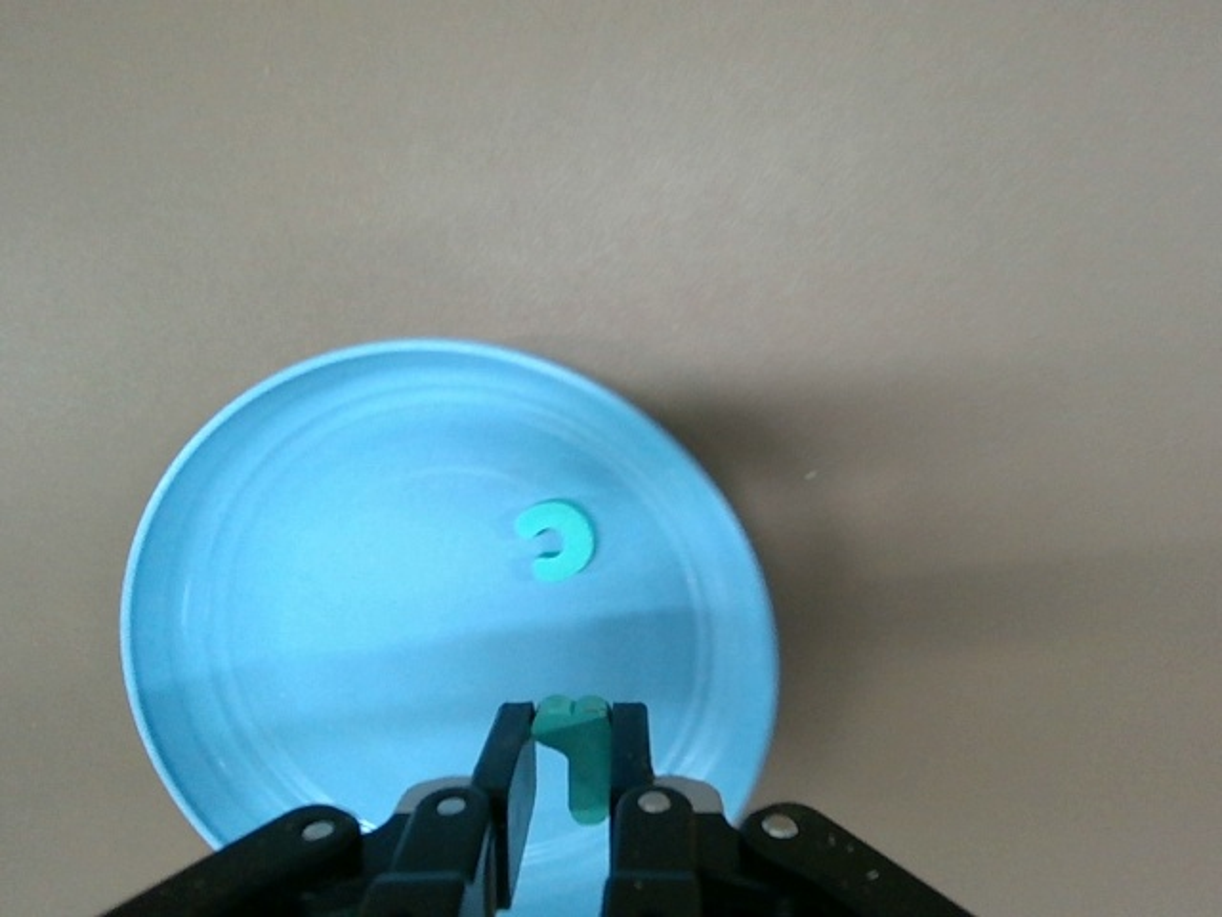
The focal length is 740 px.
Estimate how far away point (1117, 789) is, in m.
0.24
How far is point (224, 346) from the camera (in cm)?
22.9
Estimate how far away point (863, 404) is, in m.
0.22
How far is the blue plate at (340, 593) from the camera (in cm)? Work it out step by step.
Physical span ≈ 18.8 cm
Edge pixels: (123, 605), (757, 565)
Apparent span = sqrt((757 - 123)^2 + (605 - 565)^2) = 635 px
Depth = focal length * physical span / apparent span = 740 * 18.8 / 635 = 21.9 cm
